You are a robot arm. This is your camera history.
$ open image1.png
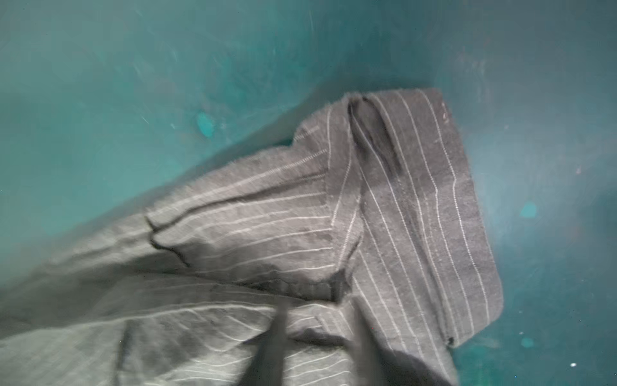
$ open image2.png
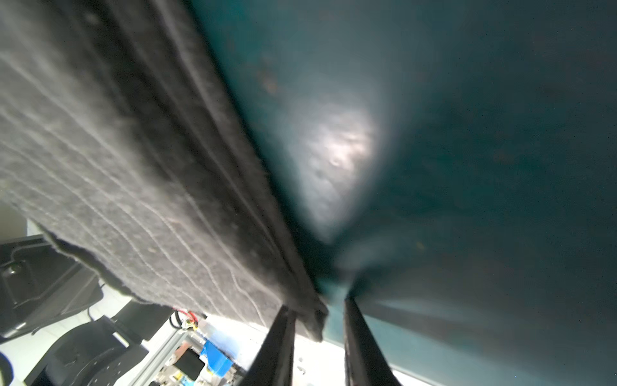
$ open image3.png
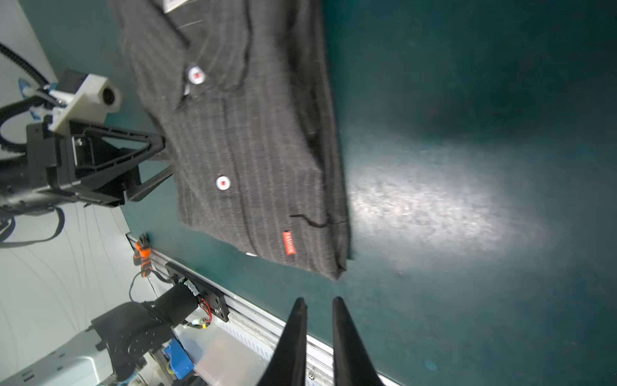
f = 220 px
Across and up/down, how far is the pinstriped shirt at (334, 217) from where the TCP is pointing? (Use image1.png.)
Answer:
Right by 17mm; up by 9mm
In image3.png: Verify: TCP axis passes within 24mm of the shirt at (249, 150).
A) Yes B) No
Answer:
B
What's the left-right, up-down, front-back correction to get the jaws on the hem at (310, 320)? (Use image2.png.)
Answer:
Right by 1mm; down by 5mm; back by 1mm
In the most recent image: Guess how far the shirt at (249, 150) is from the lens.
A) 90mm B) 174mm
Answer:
B
